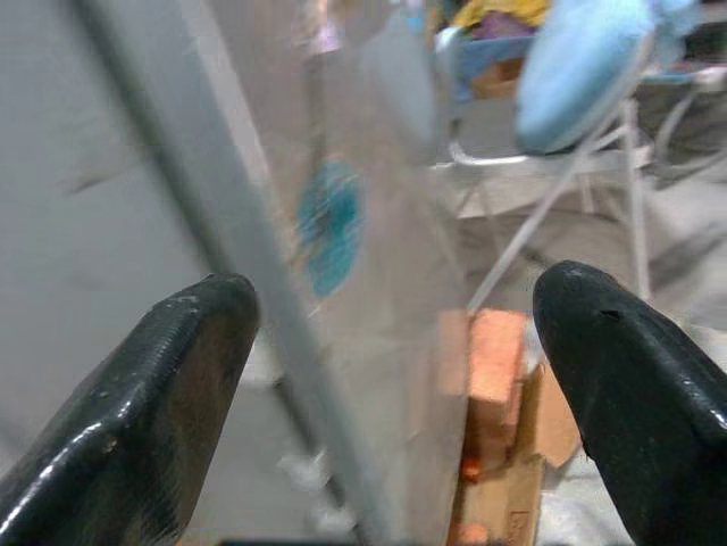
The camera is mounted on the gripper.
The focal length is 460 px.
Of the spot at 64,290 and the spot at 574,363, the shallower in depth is the spot at 574,363.
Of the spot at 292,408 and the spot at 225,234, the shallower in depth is the spot at 225,234.
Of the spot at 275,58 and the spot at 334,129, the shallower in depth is the spot at 275,58.
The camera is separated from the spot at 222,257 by 23.7 centimetres.
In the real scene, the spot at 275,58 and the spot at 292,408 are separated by 22.4 centimetres, point to point.
